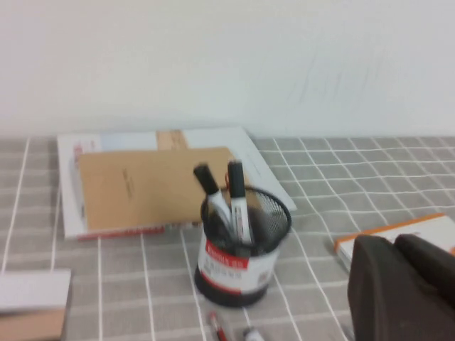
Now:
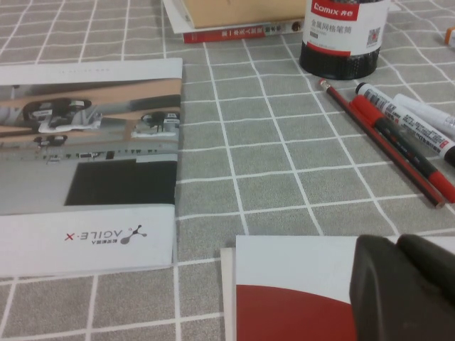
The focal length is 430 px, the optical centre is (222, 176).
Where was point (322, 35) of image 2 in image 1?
[214, 273]
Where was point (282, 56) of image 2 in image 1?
[178, 263]
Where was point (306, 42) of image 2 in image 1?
[200, 269]
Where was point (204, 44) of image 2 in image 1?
[99, 240]
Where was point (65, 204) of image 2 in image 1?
out of view
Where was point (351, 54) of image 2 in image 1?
[241, 292]
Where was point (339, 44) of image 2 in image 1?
[230, 283]
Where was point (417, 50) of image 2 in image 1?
[307, 263]
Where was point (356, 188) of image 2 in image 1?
out of view
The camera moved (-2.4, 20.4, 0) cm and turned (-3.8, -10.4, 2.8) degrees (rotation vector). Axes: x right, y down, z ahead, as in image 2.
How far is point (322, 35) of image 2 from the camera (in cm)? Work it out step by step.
Match in image 1: (214, 273)
Lens distortion: small
Corrected for the turn = (214, 273) rotated by (3.8, 10.4, -2.8) degrees = (296, 243)
Parallax in y = 243 − 35 = 208 px
Pixels from centre = 243 − 176 = 67 px
Depth = (focal length × move down − pixels from centre × move ahead) / parallax = (430 × 20.4 − 67 × 0) / 208 = (8772 − 0) / 208 = 8772 / 208 = 42.2 cm
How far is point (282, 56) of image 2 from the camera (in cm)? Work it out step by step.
Match in image 1: (178, 263)
Lens distortion: small
Corrected for the turn = (178, 263) rotated by (3.8, 10.4, -2.8) degrees = (260, 234)
Parallax in y = 234 − 56 = 178 px
Pixels from centre = 234 − 176 = 58 px
Depth = (focal length × move down − pixels from centre × move ahead) / parallax = (430 × 20.4 − 58 × 0) / 178 = (8772 − 0) / 178 = 8772 / 178 = 49.3 cm
